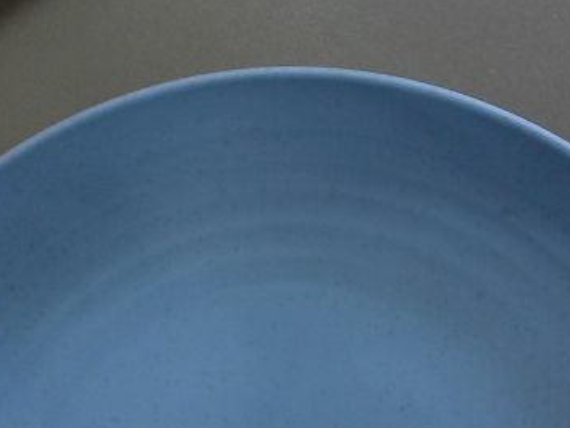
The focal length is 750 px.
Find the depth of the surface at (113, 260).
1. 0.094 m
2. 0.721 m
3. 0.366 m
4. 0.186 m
4.
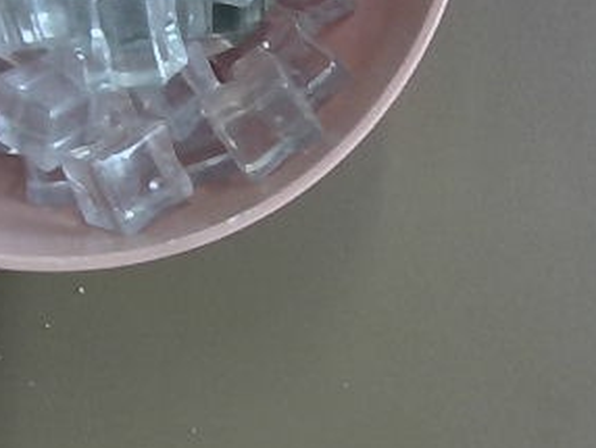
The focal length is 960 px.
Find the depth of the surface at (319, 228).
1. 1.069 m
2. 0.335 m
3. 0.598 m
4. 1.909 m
2.
